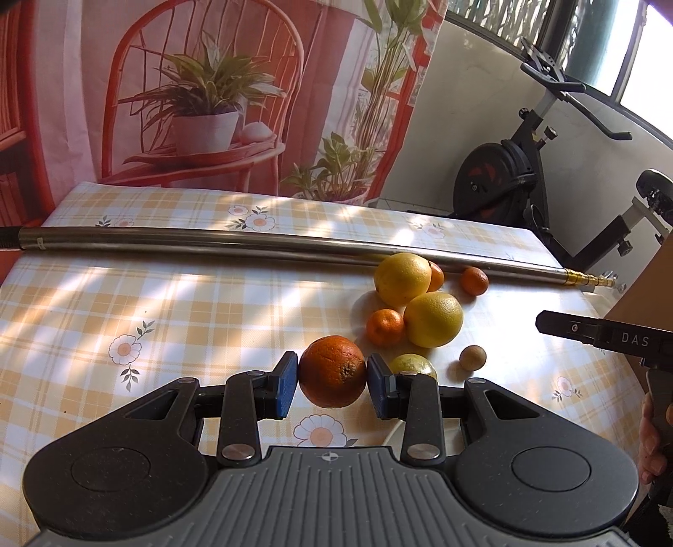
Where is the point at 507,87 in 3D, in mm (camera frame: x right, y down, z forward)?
(861, -961, 1134)

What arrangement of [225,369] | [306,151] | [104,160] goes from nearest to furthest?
[225,369]
[104,160]
[306,151]

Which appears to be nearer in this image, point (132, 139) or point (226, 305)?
point (226, 305)

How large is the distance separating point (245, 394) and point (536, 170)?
49.76 inches

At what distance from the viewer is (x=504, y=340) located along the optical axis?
0.34m

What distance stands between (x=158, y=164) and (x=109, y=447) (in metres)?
0.59

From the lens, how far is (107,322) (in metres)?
0.23

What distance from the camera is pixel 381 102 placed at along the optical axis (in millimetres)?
787

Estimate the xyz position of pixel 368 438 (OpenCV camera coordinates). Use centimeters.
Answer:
(2.9, 11.9, 22.3)

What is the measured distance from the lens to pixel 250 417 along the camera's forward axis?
0.07 metres

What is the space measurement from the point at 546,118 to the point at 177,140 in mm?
1471

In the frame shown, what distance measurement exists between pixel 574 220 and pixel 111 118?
151.7 centimetres

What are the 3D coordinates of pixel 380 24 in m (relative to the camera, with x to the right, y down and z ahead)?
(0.124, -0.648, 0.578)

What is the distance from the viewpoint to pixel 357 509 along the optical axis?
1.75 inches

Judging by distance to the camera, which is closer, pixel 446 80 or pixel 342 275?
pixel 342 275

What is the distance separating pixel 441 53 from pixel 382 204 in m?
0.81

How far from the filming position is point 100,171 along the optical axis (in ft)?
1.38

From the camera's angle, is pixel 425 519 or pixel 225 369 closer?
pixel 425 519

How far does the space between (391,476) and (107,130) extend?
58.6 centimetres

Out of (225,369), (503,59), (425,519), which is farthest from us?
(503,59)

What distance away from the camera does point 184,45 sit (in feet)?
1.20

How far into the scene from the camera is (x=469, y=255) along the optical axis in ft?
1.29

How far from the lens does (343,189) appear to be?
3.084ft
